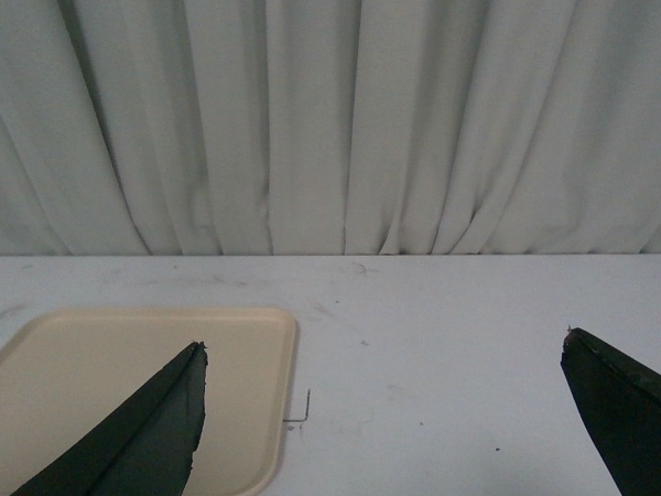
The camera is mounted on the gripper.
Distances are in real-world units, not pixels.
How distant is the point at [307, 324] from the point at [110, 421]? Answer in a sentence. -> Measured in 3D, the distance from the point at [110, 421] to the point at [307, 324] is 43.7 centimetres.
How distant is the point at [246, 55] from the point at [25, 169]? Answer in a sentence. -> Measured in 3D, the distance from the point at [25, 169] to the point at [246, 55] is 31.7 centimetres.
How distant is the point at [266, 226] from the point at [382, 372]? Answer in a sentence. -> Measured in 3D, the distance from the point at [382, 372] to the point at [266, 226] is 25.5 centimetres.
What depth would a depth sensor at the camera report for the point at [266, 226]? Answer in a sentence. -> The camera is separated from the point at [266, 226] by 59.0 centimetres.
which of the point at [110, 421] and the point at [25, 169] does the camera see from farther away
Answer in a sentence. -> Between the point at [110, 421] and the point at [25, 169], the greater distance from the camera belongs to the point at [25, 169].
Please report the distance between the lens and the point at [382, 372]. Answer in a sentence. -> By my estimate, the point at [382, 372] is 44.2 centimetres from the camera.
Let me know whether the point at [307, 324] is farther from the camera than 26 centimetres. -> yes
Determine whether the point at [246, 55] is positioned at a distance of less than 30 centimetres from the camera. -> no
